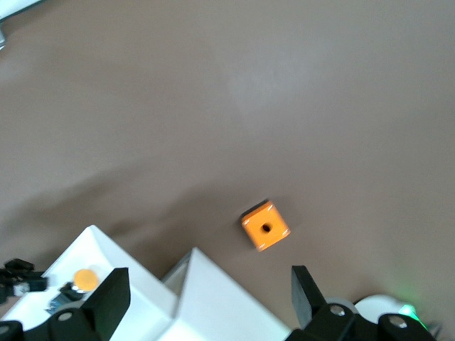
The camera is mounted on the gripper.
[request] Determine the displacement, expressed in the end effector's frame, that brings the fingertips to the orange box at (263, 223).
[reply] right by 3.5 in / down by 4.0 in / forward by 16.4 in
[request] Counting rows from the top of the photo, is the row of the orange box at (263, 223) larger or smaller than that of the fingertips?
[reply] smaller
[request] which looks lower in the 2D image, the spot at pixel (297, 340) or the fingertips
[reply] the spot at pixel (297, 340)
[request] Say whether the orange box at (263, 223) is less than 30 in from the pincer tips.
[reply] yes
